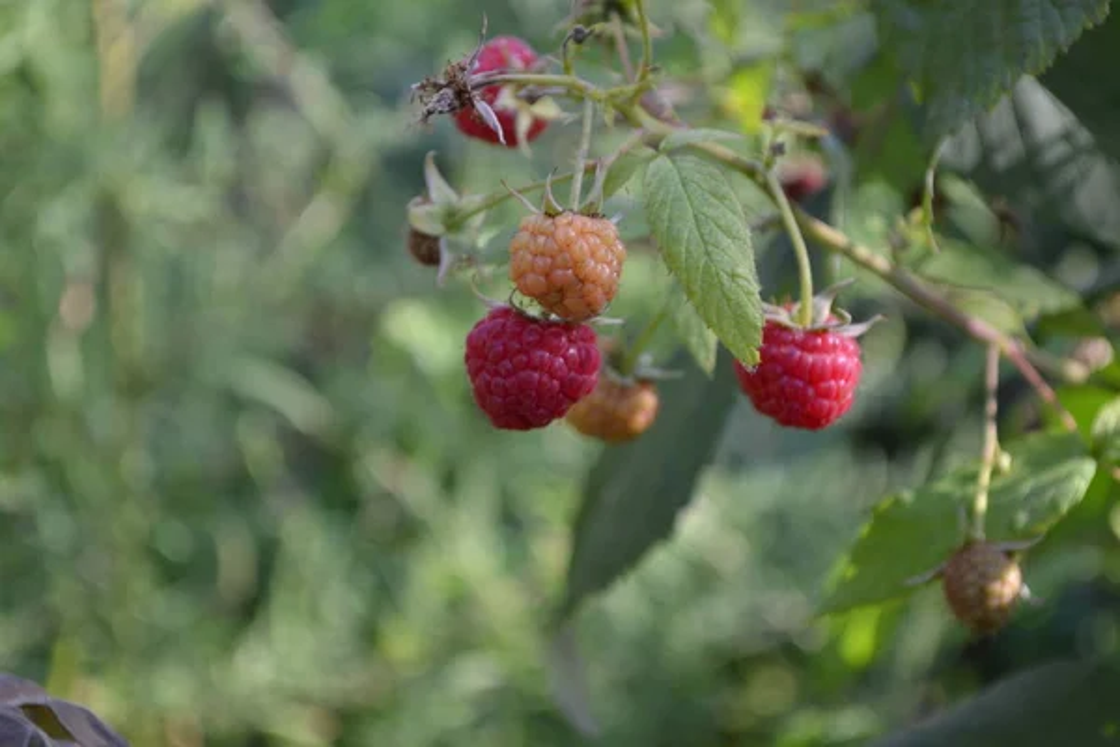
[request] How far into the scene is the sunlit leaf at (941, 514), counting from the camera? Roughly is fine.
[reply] 12 in
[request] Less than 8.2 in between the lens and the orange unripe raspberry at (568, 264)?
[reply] No
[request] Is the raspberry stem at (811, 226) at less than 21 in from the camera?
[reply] Yes
